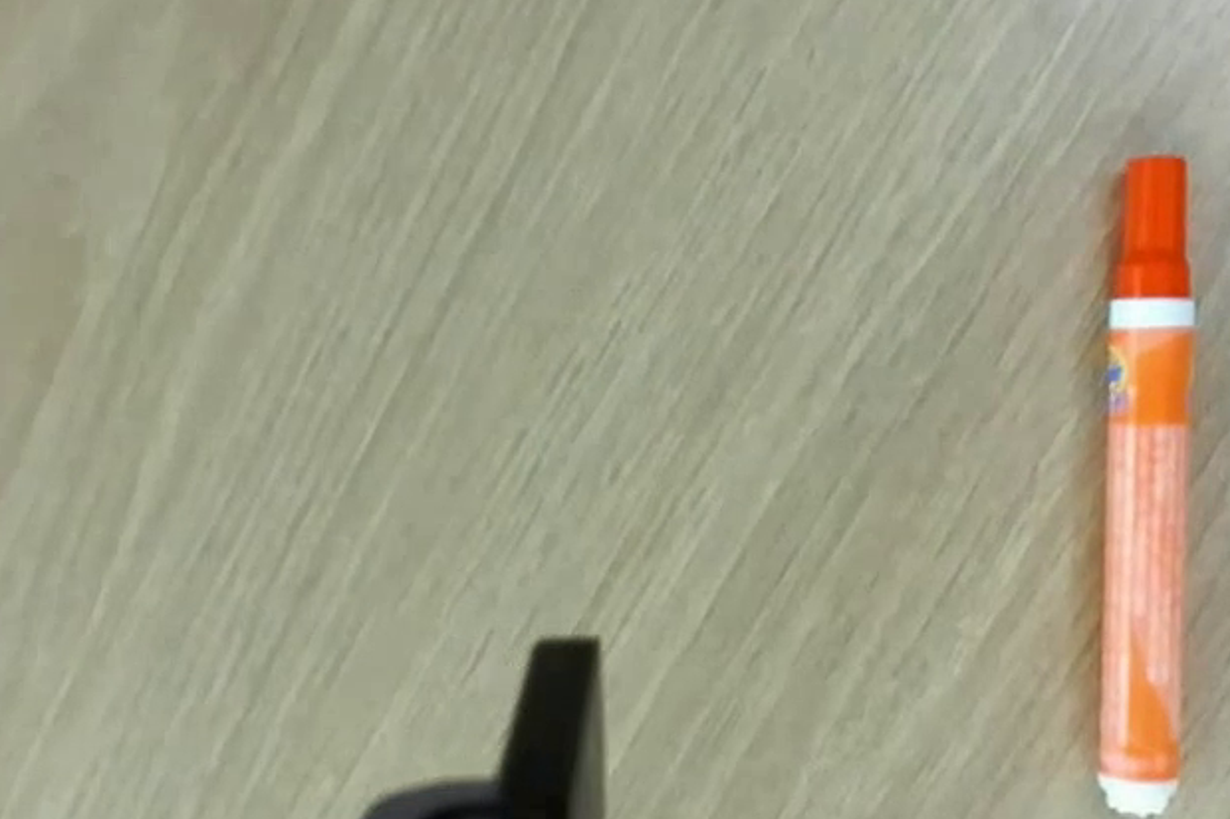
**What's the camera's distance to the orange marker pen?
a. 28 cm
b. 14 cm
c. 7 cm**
a

